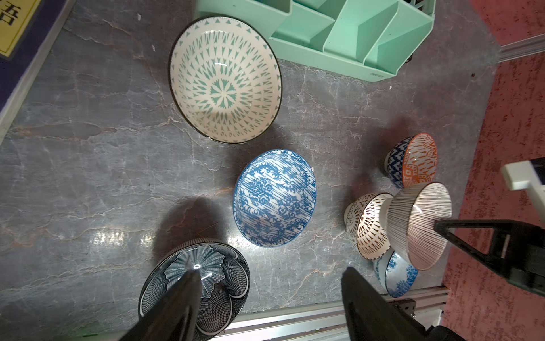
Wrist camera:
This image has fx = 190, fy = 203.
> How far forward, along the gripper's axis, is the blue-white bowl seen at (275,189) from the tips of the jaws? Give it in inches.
7.2 in
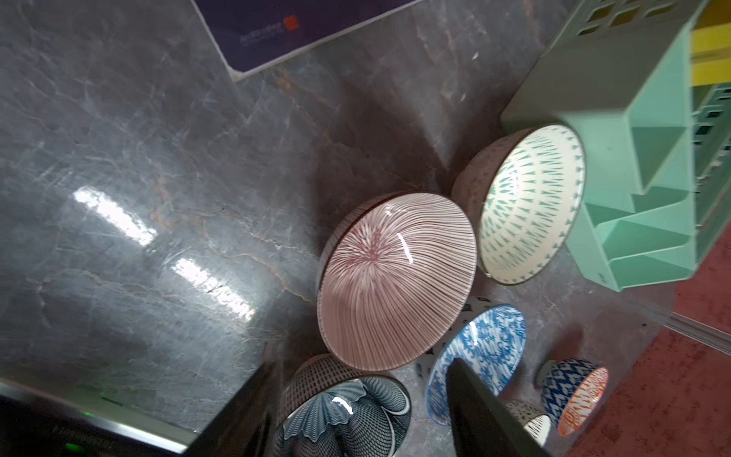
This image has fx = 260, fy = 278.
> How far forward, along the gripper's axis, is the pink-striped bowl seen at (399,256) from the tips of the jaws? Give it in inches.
4.4 in
